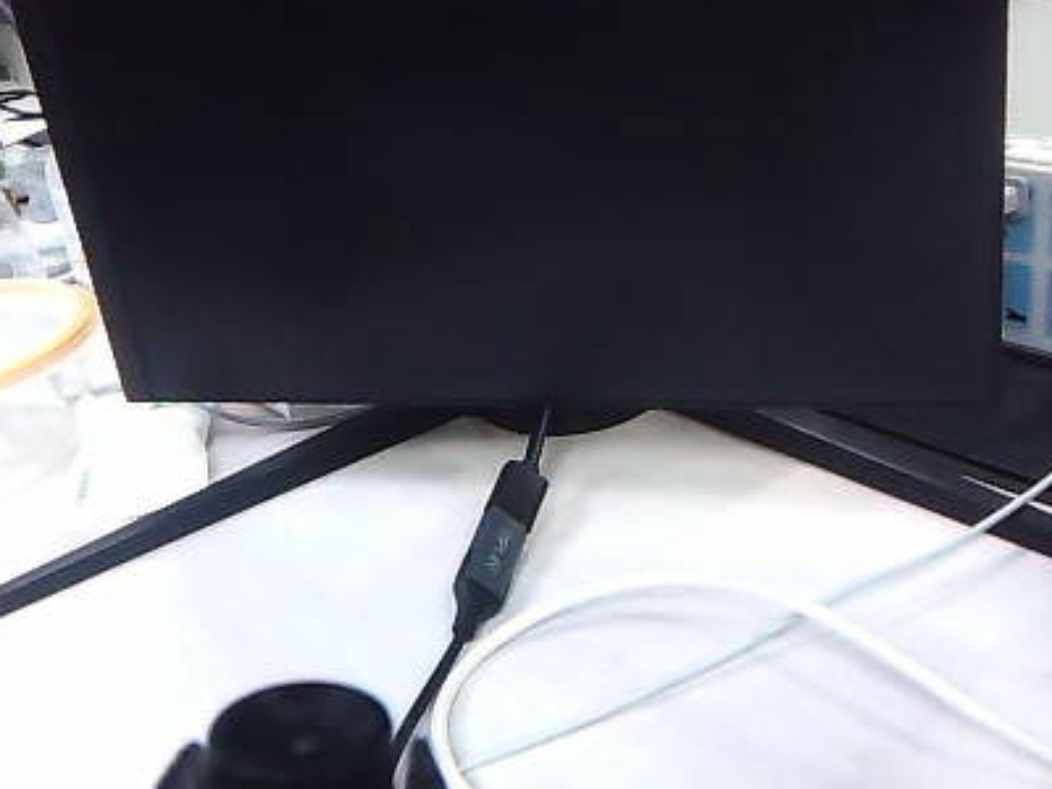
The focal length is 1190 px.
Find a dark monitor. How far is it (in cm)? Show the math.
Position in the image: (511, 35)
Endpoints: (27, 40), (1003, 40)
Span in pixels = 1003 - 27 = 976 px
Real span ≈ 35.0 cm
Depth = focal length × real span / span in pixels = 1190 × 35.0 / 976 = 42.7 cm
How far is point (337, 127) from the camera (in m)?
0.453
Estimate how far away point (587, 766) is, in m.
0.361
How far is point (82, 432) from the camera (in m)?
0.608
